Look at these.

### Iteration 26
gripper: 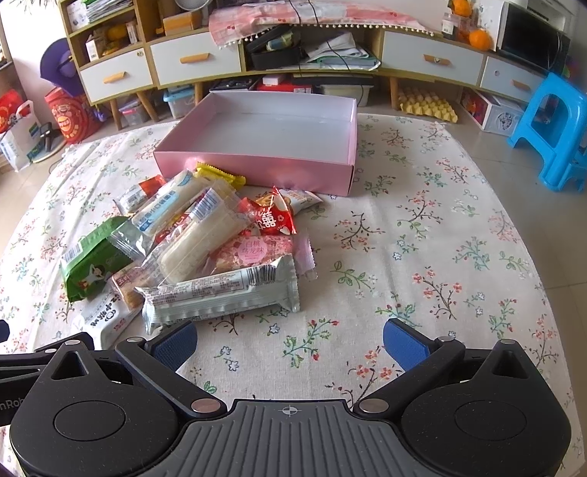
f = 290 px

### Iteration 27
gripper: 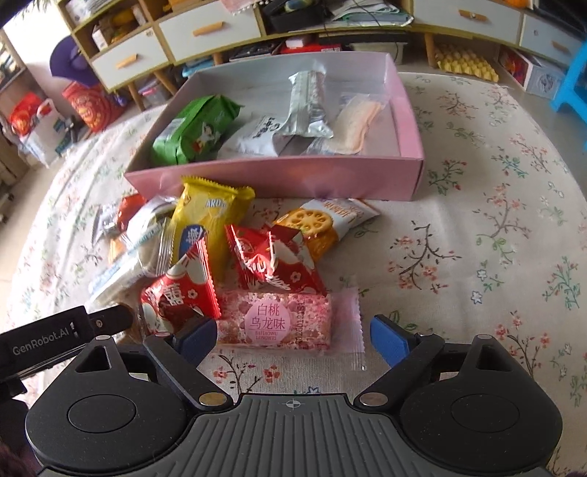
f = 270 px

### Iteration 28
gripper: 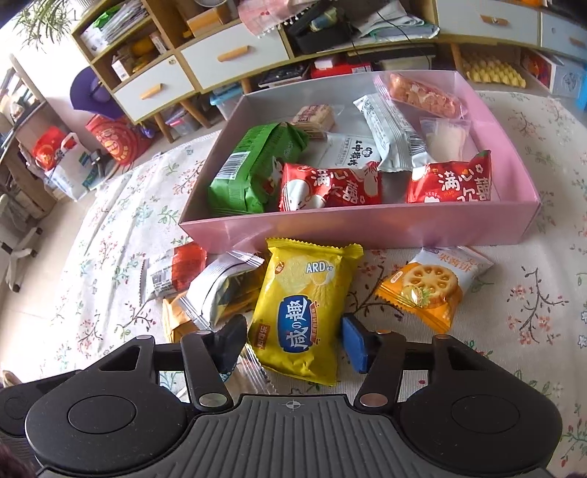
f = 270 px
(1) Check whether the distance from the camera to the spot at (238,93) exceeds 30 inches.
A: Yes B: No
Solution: A
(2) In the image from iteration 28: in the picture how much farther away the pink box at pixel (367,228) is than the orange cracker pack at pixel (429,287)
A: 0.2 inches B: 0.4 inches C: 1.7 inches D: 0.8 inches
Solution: D
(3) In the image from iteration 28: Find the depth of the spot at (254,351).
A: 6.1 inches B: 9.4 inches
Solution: A
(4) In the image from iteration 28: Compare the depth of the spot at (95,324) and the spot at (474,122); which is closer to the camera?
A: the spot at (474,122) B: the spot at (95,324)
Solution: A
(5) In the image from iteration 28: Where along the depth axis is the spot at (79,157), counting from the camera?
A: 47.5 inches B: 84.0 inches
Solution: A
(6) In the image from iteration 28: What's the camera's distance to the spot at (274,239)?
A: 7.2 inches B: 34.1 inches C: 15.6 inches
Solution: A
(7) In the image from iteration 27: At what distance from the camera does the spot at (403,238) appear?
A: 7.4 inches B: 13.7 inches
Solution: A
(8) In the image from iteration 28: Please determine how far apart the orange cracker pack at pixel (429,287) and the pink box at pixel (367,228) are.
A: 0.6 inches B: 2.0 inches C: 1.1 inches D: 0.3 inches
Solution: B
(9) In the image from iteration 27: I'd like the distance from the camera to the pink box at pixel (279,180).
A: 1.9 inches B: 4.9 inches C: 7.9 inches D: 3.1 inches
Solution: C
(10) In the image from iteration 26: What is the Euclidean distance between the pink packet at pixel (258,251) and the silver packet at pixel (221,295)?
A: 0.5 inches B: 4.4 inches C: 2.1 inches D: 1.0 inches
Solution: C
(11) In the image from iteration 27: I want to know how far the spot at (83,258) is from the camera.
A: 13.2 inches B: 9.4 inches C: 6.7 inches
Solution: B
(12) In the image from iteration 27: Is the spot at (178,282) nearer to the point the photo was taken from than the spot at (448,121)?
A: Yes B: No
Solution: A
